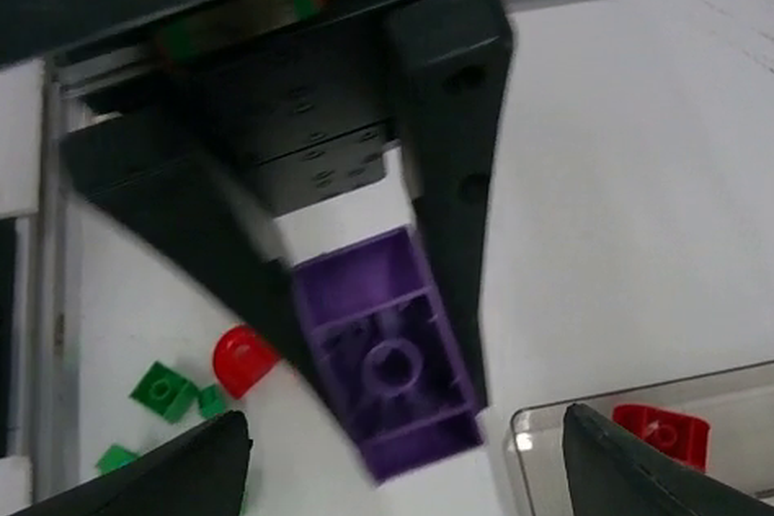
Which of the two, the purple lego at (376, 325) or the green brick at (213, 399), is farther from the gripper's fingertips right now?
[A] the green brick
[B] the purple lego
[A] the green brick
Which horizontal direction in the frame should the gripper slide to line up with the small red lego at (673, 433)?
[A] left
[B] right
[B] right
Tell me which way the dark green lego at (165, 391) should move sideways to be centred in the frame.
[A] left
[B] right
[B] right
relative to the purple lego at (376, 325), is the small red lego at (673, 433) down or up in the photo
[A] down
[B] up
[A] down
